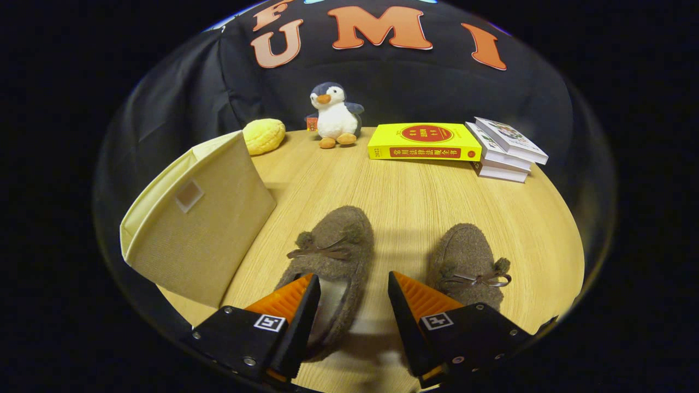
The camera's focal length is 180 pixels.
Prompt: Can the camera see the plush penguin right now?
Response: yep

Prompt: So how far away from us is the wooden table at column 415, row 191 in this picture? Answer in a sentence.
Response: In camera coordinates, the wooden table at column 415, row 191 has a depth of 32.3 centimetres.

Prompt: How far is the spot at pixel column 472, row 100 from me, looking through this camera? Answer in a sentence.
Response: The spot at pixel column 472, row 100 has a depth from the camera of 43.0 centimetres.

